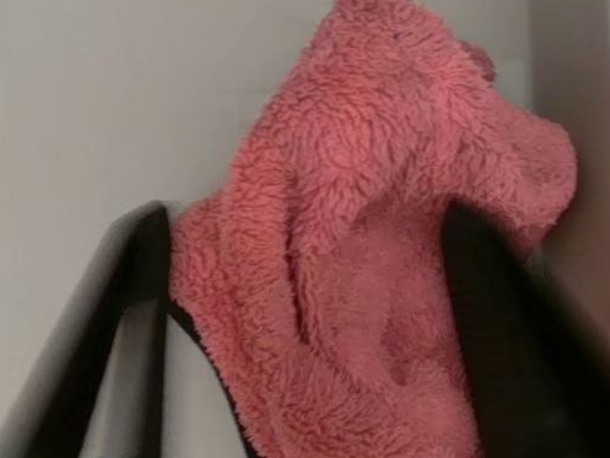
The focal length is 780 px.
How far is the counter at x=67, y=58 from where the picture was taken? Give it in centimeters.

25.8cm, roughly.

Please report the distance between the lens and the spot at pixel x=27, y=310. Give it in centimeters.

Roughly 24.7cm from the viewpoint.

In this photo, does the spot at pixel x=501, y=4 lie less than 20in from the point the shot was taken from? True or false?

true

